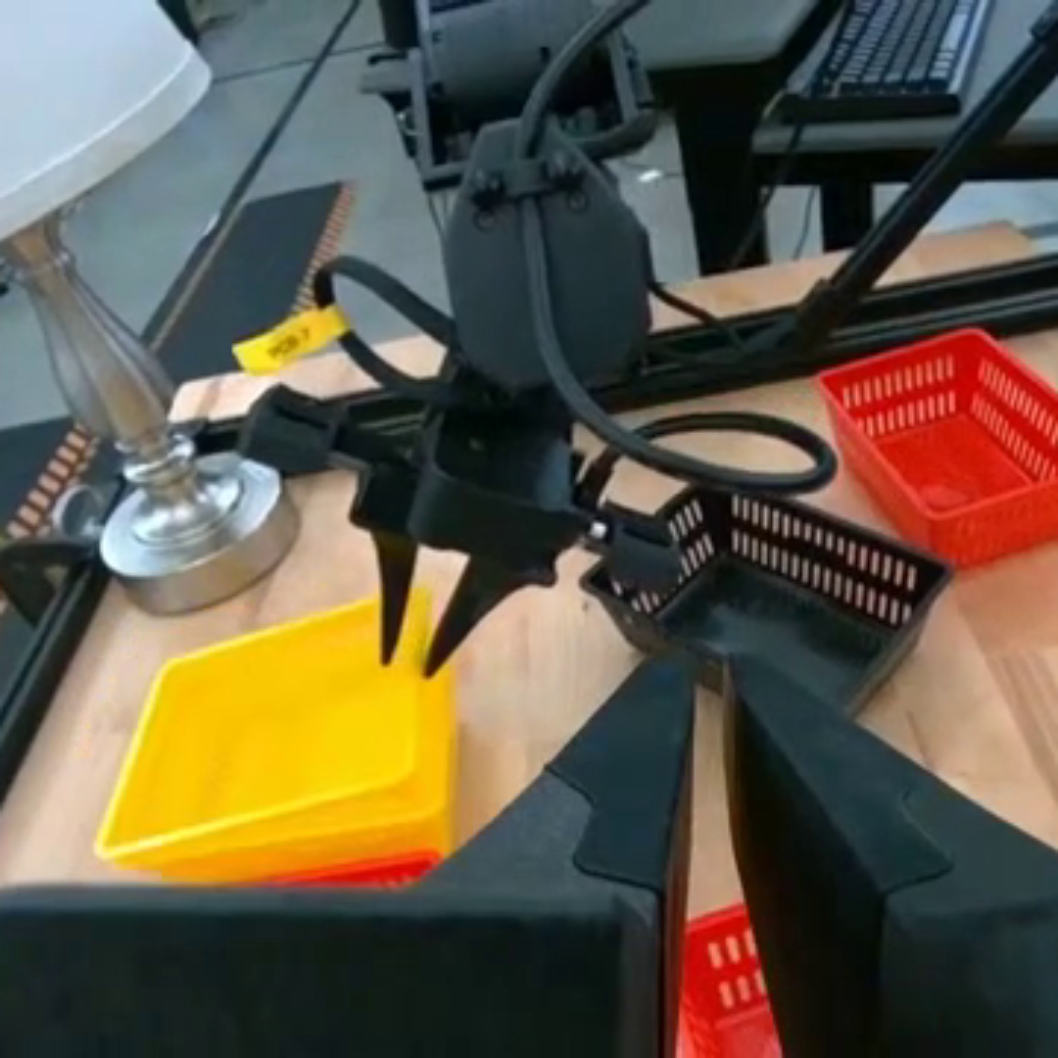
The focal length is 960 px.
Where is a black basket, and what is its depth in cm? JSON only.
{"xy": [800, 592], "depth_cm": 52.7}
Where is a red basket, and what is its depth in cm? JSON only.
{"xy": [977, 456], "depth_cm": 58.5}
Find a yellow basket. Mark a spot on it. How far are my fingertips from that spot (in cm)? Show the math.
Where the fingertips would meet: at (704, 704), depth ≈ 11.0 cm
Yellow basket: at (318, 803), depth ≈ 38.9 cm
Forward = object depth − fingertip depth = 38.9 − 11.0 = 27.9 cm
Right of the fingertips ≈ -13.2 cm
Down from the fingertips ≈ 9.0 cm
Total distance = √(forward² + right² + down²) = √(27.9² + (-13.2)² + 9.0²) = 32.2 cm
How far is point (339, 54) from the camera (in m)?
5.014
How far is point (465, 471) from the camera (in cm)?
32.4
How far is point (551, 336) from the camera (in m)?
0.278
